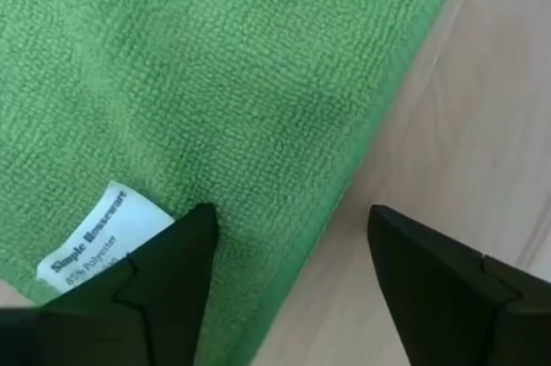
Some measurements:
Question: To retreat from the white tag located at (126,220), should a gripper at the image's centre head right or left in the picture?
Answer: right

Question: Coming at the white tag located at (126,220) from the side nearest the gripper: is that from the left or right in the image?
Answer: right

